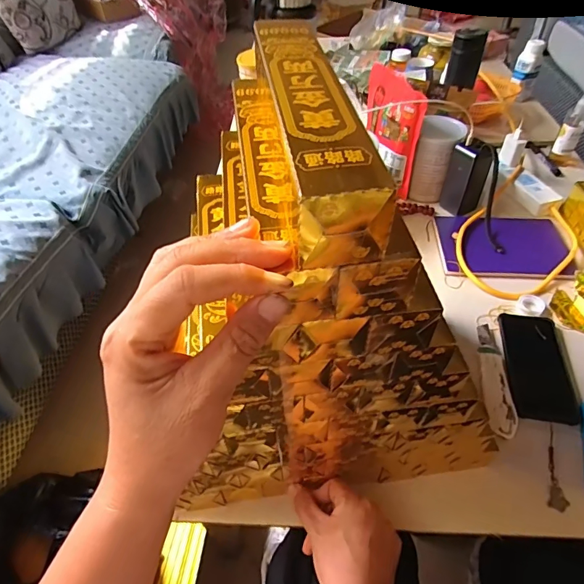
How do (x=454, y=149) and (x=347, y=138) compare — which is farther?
(x=454, y=149)

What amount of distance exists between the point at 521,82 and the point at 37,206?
4.303ft

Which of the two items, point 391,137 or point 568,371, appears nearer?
point 568,371

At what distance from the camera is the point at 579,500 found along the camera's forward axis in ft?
1.52

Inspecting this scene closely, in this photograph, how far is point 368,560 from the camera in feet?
1.23

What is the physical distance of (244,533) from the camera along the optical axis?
90.8cm

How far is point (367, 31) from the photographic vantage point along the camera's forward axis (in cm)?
144.0

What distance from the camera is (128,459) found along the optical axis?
0.20 m

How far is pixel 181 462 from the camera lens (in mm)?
207

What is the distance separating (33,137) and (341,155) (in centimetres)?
132.5

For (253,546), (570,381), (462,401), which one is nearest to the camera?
(462,401)

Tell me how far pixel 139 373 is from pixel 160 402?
1.7cm

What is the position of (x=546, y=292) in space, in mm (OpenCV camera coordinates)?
(403, 0, 670)

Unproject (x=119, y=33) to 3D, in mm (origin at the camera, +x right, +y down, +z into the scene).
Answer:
(-785, -1178, 1926)

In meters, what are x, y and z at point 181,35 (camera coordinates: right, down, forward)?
(-0.537, -1.243, 2.051)

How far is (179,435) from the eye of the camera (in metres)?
0.20

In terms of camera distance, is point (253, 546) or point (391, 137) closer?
point (391, 137)

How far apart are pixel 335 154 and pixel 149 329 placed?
0.12 meters

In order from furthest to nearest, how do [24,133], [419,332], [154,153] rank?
[154,153] > [24,133] > [419,332]

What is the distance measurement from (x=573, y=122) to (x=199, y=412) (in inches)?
39.64

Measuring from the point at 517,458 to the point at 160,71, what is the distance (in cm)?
174.3

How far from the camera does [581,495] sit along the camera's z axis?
1.536 feet

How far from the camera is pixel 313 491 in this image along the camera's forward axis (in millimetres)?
447
